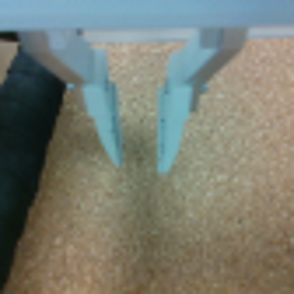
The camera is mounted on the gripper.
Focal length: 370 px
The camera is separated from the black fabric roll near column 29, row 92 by 6.8in.
